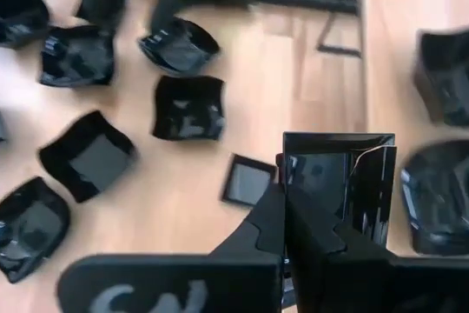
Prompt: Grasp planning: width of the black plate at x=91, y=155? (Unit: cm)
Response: 8.7 centimeters

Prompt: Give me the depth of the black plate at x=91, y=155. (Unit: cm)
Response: 35.8 centimeters

